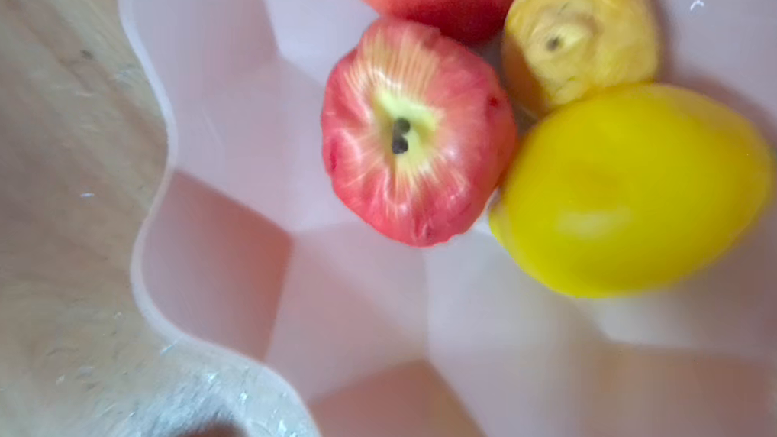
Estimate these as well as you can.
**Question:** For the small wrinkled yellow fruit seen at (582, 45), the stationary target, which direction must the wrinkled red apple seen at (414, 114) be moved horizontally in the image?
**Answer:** Right

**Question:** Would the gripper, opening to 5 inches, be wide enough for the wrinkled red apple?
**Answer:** Yep

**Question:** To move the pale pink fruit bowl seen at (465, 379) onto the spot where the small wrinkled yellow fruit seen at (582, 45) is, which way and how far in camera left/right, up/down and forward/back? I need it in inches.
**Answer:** 1.4 inches right; 4.3 inches up; 0.9 inches back

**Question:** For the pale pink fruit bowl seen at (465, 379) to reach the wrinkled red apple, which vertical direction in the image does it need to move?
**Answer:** Up

